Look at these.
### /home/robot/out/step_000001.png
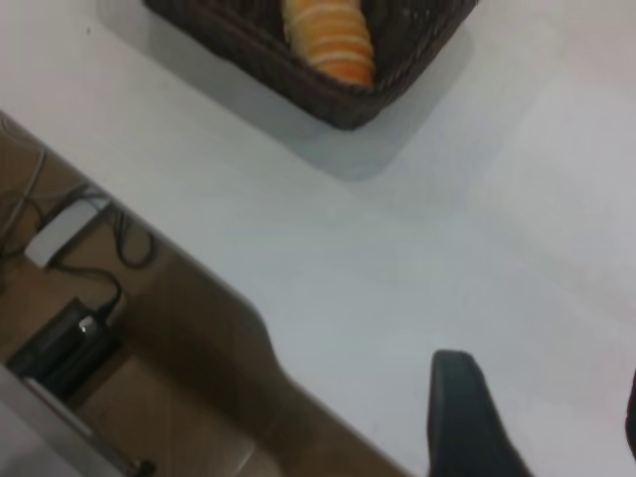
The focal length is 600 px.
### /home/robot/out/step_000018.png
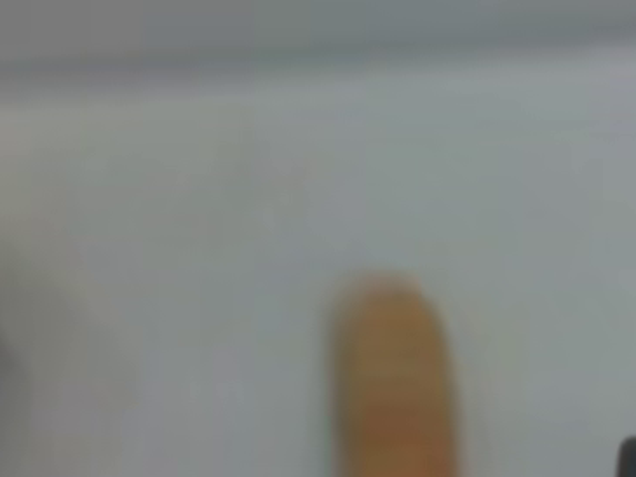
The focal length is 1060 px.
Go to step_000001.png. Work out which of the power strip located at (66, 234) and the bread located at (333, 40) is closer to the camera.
bread
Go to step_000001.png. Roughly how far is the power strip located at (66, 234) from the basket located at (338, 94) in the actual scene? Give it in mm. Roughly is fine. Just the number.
1129
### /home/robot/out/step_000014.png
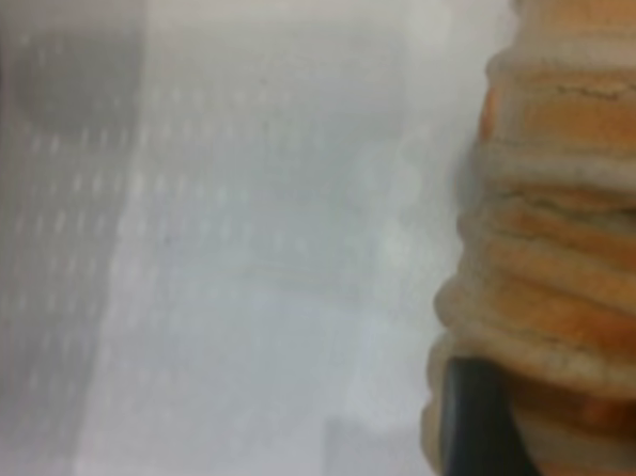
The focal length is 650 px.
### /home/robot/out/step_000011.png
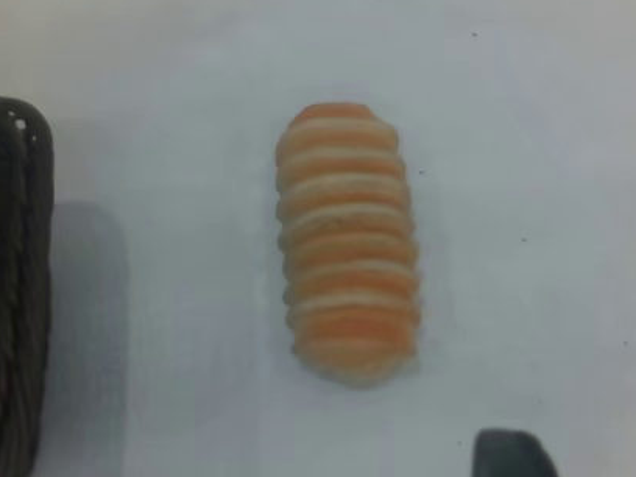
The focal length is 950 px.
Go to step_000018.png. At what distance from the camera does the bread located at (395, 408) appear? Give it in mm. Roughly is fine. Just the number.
513
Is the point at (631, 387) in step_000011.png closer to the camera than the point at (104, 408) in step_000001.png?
Yes
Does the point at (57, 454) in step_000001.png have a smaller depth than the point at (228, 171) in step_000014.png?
No
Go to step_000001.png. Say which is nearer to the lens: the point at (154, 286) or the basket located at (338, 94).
basket located at (338, 94)
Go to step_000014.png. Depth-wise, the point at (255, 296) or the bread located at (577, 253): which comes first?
bread located at (577, 253)
